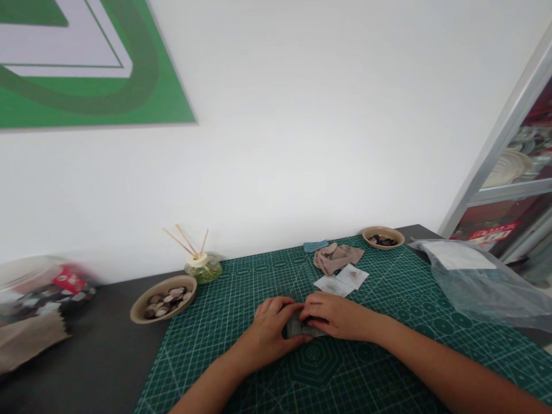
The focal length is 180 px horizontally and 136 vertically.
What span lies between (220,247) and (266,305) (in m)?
0.23

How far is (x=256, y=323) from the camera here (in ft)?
1.04

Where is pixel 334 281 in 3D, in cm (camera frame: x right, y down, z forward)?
(13.6, 23.1, 39.7)

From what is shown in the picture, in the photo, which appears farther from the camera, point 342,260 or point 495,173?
point 495,173

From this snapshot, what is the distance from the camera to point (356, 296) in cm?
35.3

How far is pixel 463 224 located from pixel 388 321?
5.499 ft

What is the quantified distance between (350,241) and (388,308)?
24.3 centimetres

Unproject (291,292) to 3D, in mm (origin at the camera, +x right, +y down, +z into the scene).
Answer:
(37, 252, 395)

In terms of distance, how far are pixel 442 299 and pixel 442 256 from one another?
0.412ft

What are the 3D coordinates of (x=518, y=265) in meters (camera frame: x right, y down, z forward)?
(1.663, 0.541, 0.932)

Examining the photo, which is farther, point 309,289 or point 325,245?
point 325,245

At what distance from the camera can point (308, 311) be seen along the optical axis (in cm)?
29.9

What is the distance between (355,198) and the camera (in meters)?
1.26

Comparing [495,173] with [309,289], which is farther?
[495,173]

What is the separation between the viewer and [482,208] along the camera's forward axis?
3.310 feet

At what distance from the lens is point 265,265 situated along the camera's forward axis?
0.49 meters

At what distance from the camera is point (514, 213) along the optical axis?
85.5 centimetres

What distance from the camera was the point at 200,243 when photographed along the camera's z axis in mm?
460

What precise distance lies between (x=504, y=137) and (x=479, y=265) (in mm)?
441

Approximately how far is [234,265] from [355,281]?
1.042 feet

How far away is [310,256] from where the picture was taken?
49.3 centimetres
